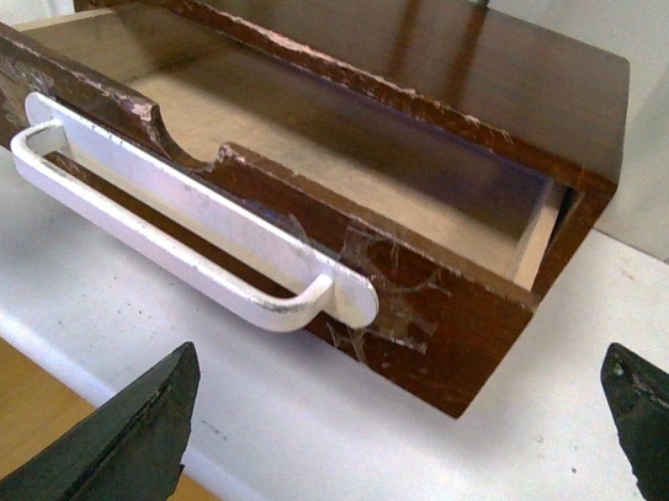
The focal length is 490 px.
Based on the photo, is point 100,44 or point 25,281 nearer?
point 100,44

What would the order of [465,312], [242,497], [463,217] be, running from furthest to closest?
1. [463,217]
2. [242,497]
3. [465,312]

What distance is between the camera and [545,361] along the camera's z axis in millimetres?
428

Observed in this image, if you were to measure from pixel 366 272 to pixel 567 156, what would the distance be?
4.65 inches

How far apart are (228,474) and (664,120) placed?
1.701 feet

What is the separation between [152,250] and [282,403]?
0.591ft

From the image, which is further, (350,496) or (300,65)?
(350,496)

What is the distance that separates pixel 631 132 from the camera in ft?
1.67

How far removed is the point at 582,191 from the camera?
0.23 metres

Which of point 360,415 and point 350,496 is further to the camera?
point 360,415

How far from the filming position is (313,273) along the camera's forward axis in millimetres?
211

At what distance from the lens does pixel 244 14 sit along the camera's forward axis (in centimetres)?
28.8

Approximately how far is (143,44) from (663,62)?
475mm

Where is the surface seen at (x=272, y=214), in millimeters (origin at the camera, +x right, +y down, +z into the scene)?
(-26, -15, 212)

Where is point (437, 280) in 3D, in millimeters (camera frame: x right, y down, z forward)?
(39, 11, 183)

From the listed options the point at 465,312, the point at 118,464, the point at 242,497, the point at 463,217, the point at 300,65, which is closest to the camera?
the point at 118,464

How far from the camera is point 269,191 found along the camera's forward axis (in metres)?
0.21

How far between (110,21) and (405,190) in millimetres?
237

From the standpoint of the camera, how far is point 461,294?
18.1 cm

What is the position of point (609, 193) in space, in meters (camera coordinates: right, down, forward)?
(0.131, -0.027, 0.228)

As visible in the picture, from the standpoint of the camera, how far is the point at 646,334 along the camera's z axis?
48.0cm

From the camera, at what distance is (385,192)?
1.098ft

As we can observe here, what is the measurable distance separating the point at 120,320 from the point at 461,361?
0.27 metres
